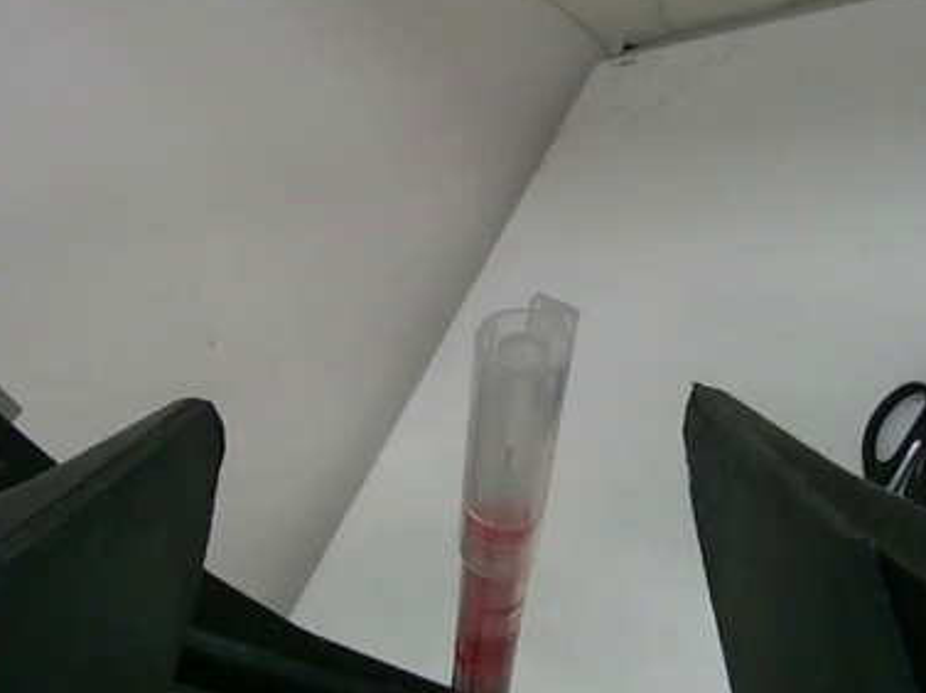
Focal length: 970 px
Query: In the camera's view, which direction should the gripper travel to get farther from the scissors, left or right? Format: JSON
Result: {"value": "left"}
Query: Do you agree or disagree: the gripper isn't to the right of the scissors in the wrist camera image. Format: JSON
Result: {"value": "agree"}
